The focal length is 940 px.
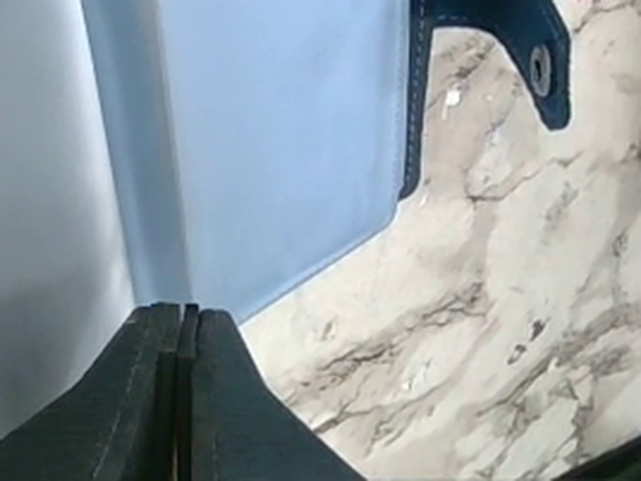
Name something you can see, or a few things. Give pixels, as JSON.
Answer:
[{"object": "clear sleeves", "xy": [266, 56]}]

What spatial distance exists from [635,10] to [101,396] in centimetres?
21.8

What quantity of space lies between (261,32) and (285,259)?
2.02 inches

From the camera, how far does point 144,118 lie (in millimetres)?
143

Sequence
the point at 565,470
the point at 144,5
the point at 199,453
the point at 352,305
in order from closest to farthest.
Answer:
the point at 199,453 → the point at 144,5 → the point at 352,305 → the point at 565,470

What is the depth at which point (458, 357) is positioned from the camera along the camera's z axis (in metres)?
0.300

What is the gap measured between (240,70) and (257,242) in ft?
0.123

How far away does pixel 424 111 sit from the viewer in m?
0.221

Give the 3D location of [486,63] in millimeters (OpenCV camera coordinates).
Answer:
(39, -43, 229)

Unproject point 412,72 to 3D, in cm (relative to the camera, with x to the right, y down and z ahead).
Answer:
(1.9, -3.5, 19.8)

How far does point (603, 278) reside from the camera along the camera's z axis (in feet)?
1.159

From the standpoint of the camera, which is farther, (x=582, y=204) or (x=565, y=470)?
(x=565, y=470)

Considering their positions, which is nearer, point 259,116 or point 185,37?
point 185,37

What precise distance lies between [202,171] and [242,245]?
0.023m

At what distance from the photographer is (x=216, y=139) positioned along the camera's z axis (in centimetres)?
15.4

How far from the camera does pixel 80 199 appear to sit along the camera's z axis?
144mm

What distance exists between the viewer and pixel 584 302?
1.155 ft

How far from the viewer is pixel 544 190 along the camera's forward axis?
284 millimetres
